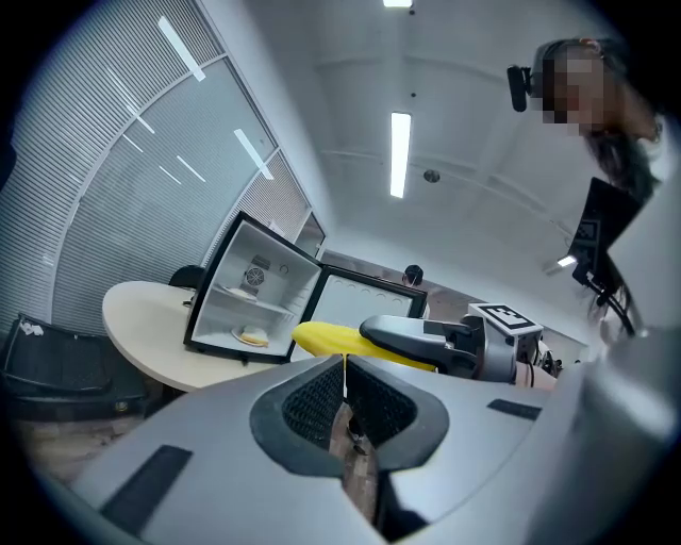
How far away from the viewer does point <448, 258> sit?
2.74 m.

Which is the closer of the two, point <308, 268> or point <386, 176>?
Point <308, 268>.

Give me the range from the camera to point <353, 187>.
3.01 m.

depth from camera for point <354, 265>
3.46 m.

